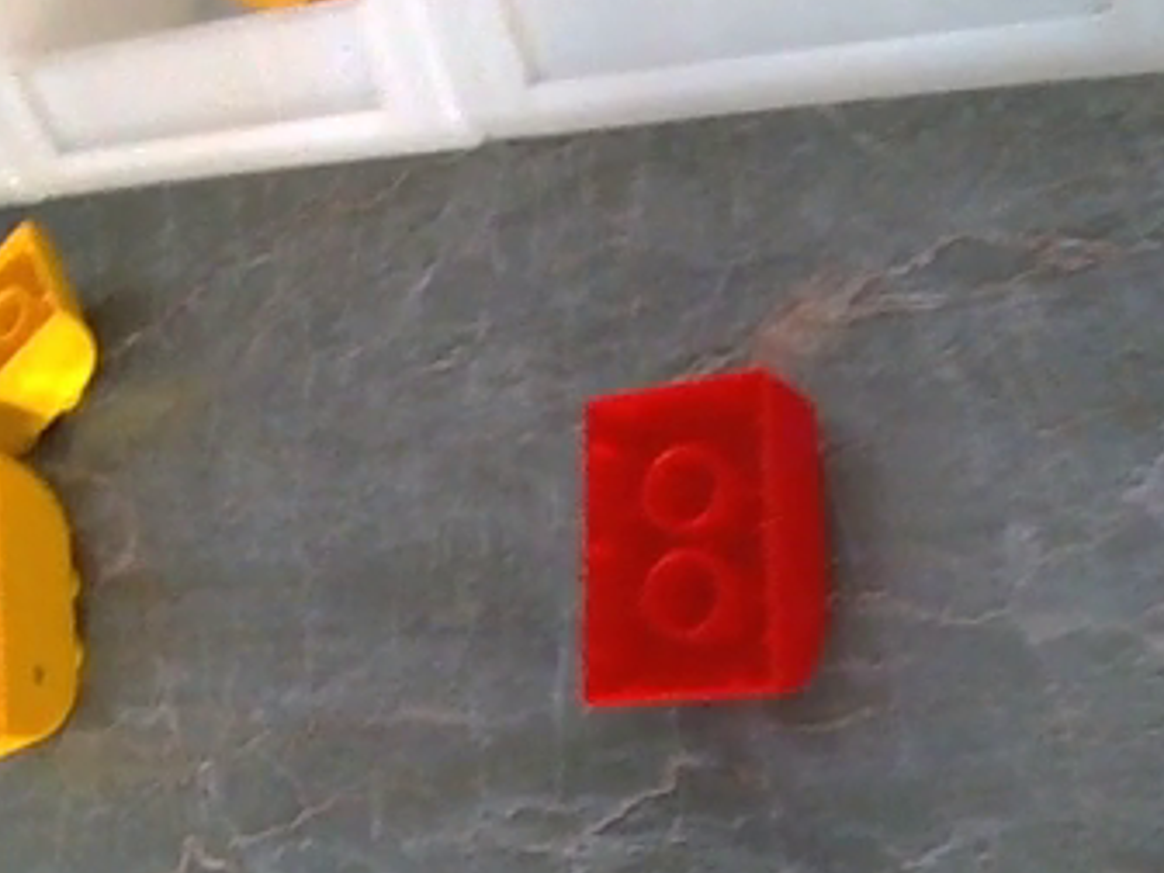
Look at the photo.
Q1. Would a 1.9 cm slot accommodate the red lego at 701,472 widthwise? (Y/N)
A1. N

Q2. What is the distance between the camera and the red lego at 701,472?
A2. I'd estimate 20.4 cm.

